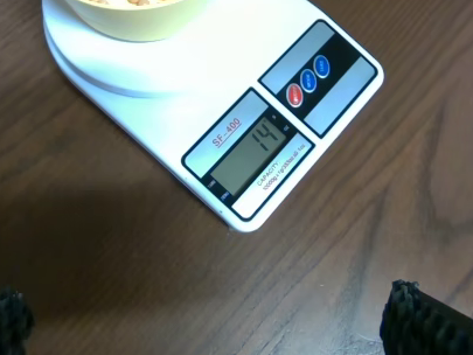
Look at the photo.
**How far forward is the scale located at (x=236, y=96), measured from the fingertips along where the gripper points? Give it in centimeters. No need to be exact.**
17 centimeters

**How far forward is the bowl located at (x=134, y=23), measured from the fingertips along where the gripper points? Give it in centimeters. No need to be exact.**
15 centimeters

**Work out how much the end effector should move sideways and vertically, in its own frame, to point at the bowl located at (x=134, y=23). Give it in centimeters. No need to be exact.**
4 centimeters to the left / 6 centimeters up

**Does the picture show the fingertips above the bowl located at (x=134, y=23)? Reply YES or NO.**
NO

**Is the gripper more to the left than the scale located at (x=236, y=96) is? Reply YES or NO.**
YES

